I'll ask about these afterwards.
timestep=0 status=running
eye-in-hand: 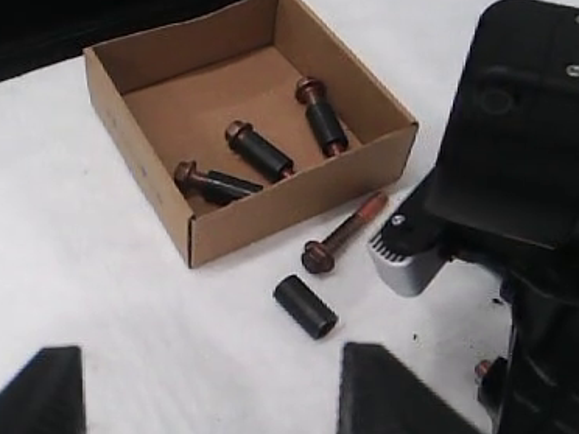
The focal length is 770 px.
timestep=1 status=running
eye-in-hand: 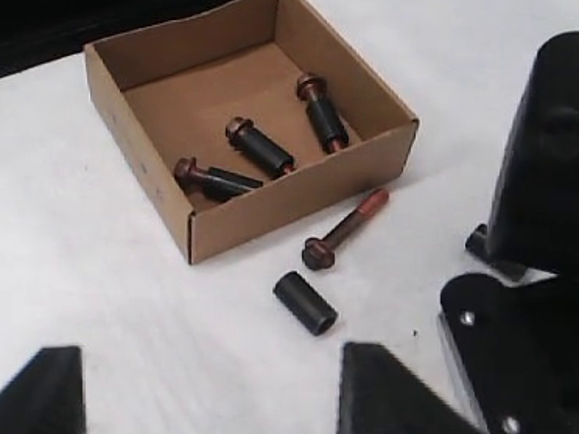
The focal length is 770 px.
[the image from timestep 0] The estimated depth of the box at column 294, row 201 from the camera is 43.7 cm.
